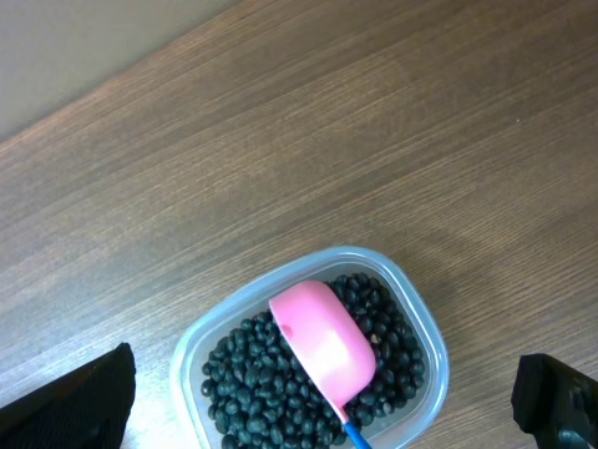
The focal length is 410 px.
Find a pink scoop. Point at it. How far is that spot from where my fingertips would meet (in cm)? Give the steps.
Where the fingertips would meet: pixel (330, 372), depth ≈ 9.5 cm
Pink scoop: pixel (319, 329), depth ≈ 21.4 cm
Forward = object depth - fingertip depth = 21.4 - 9.5 = 11.9 cm
Right of the fingertips ≈ -0.6 cm
Down from the fingertips ≈ 2.1 cm
Distance = √(forward² + right² + down²) = √(11.9² + (-0.6)² + 2.1²) = 12.1 cm
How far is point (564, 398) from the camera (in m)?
0.077
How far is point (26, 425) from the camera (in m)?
0.061
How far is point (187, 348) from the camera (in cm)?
25.1
